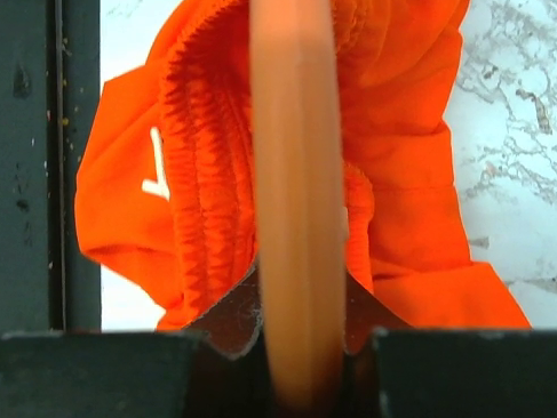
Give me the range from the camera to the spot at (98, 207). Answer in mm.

258 mm

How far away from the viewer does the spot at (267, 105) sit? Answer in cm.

6.0 cm

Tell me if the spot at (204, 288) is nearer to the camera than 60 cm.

yes

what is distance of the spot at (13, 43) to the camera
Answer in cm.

27.2 cm

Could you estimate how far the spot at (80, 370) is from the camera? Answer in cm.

3.5 cm

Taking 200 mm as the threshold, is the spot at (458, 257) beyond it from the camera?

yes

